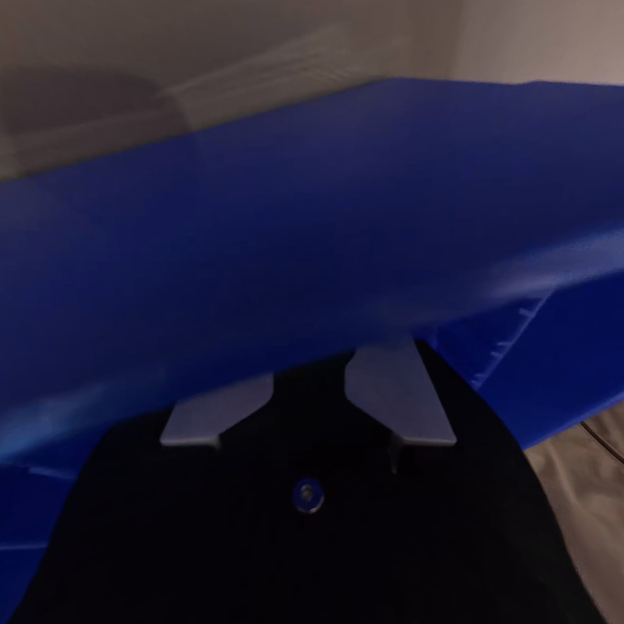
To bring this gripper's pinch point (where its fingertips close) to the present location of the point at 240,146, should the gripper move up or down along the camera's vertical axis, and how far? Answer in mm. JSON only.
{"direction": "up", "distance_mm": 31}

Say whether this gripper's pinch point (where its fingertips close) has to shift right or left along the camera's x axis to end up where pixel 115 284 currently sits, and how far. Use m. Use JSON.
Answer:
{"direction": "left", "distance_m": 0.021}

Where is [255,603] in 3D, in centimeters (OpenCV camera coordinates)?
(-0.8, 4.2, 3.8)

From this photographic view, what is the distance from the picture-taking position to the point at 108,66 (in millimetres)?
73

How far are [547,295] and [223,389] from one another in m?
0.090

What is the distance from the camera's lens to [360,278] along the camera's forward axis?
0.085 feet

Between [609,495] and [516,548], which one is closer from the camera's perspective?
[516,548]

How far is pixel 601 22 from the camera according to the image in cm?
9.5

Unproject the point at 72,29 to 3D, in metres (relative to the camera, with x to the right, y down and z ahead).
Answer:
(-0.062, -0.073, 0.067)

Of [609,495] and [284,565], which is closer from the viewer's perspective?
[284,565]

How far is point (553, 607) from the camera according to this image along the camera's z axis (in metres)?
0.038

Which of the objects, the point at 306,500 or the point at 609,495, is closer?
the point at 306,500

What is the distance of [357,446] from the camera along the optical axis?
79mm

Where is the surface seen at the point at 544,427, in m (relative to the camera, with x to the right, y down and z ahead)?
(0.077, 0.038, 0.087)

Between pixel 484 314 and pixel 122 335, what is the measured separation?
0.099 m

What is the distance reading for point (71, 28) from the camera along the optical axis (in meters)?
0.067

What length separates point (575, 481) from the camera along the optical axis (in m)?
0.375

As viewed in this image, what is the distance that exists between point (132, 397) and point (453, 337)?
115mm

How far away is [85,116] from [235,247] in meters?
0.093

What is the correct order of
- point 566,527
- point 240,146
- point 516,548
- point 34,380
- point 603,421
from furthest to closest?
1. point 603,421
2. point 566,527
3. point 240,146
4. point 516,548
5. point 34,380

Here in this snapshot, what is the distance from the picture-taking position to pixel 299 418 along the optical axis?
10.9cm

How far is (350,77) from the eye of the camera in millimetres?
89

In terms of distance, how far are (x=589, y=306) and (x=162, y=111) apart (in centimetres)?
12.9

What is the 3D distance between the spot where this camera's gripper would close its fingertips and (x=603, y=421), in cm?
54.7

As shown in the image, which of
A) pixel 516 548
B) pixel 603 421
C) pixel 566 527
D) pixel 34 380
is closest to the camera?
pixel 34 380

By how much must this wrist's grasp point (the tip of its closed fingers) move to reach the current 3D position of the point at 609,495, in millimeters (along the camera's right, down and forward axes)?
(406, 259, 212)

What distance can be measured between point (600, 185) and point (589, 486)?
55.8 cm
